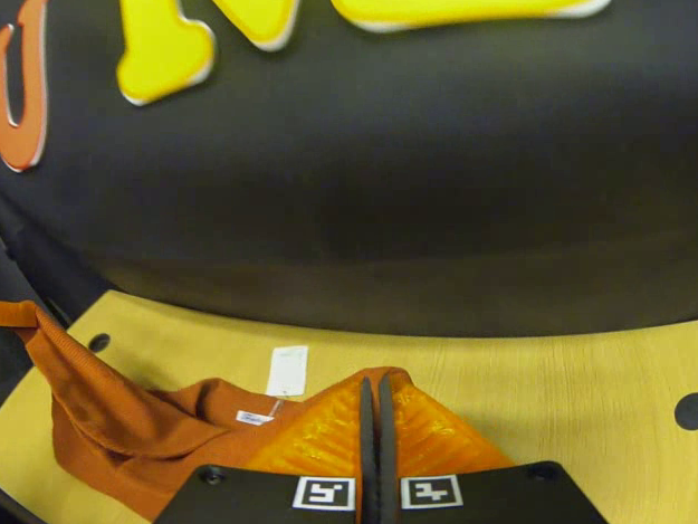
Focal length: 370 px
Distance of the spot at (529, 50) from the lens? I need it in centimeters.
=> About 13.7 centimeters.
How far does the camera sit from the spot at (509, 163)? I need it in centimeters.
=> About 19.1 centimeters.
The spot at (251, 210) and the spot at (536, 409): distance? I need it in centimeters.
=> About 33.7 centimeters.
